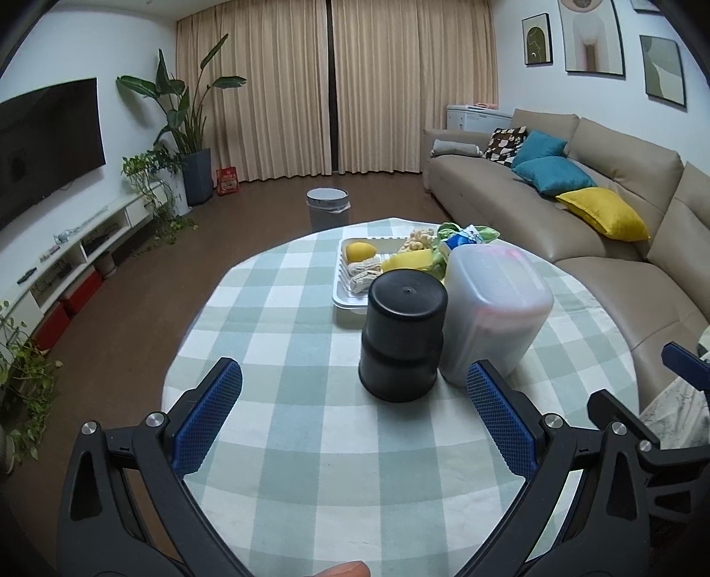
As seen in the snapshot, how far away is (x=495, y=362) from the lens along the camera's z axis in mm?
234

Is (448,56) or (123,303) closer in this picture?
(123,303)

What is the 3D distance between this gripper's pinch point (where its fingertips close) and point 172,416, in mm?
87

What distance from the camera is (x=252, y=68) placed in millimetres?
2024

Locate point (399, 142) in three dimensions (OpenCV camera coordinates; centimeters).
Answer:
(49.0, -147.4, 256.6)

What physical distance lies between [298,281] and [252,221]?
5.238ft

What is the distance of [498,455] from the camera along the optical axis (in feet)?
0.633

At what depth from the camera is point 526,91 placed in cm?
157.3

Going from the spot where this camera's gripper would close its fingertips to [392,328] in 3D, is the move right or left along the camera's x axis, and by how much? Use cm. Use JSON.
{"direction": "right", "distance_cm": 3.1}

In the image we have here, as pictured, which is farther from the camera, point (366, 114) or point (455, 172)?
point (366, 114)

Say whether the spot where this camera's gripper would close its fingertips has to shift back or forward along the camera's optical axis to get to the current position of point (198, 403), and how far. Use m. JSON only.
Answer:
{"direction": "back", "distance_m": 0.056}

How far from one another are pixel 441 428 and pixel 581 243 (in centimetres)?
91.3

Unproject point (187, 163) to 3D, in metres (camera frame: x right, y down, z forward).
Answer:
(-1.524, -1.107, 2.020)

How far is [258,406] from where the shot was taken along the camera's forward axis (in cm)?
25.4

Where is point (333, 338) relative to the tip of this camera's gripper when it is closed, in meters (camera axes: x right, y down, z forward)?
(-0.024, 0.033, 0.204)

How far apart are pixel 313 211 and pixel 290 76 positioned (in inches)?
76.03

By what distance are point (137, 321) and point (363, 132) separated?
257.1cm

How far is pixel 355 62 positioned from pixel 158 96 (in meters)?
1.899

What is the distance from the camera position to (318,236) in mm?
566

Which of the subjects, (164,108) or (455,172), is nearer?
(455,172)

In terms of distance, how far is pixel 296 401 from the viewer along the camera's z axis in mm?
260

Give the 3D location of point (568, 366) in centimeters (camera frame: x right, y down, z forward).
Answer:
(27.8, 10.7, 26.0)

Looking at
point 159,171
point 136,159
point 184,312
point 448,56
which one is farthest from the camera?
point 448,56

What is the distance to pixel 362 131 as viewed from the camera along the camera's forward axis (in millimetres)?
2511

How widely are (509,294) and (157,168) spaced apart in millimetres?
2520

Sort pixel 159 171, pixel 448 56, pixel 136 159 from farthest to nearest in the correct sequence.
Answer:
pixel 448 56, pixel 159 171, pixel 136 159

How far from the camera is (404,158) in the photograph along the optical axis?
265.8cm
